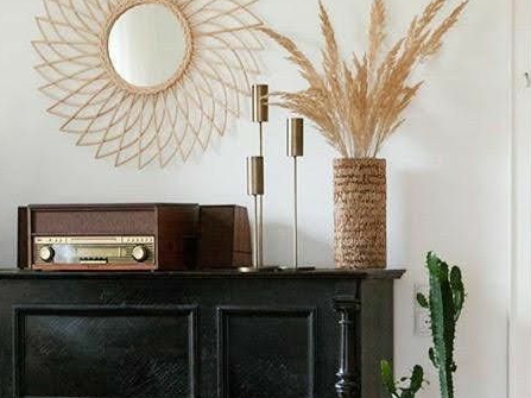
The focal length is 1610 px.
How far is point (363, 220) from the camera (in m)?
4.621
